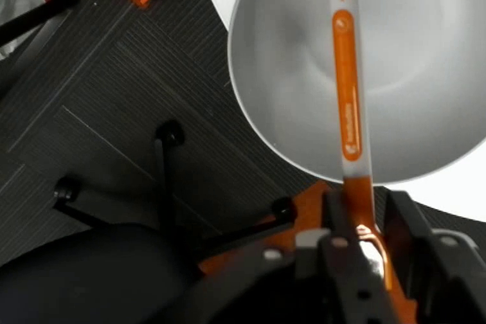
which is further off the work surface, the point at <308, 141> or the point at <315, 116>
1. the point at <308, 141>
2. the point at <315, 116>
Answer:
1
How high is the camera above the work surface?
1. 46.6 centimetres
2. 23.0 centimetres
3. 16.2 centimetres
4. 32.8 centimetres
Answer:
4
